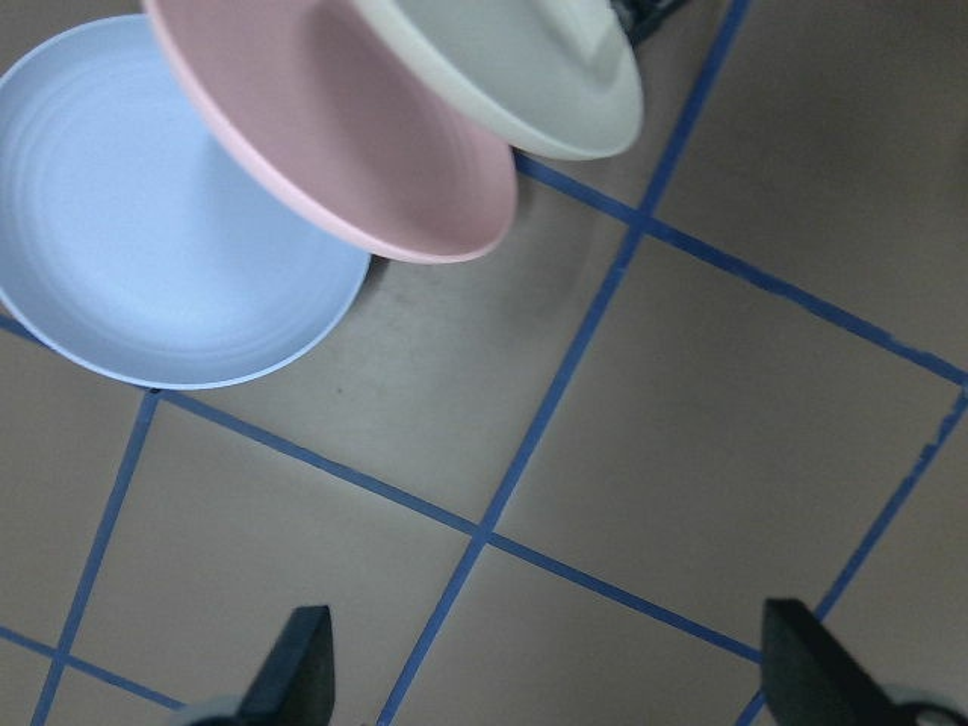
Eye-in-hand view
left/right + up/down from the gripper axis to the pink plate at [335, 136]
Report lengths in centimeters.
You'd move 8.3 centimeters to the left and 14.2 centimeters up.
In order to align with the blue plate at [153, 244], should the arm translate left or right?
I'm going with left.
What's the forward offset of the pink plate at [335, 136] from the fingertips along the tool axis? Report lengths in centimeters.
17.2 centimeters ahead.
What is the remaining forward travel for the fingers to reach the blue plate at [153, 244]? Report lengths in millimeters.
257 millimeters in the pointing direction.
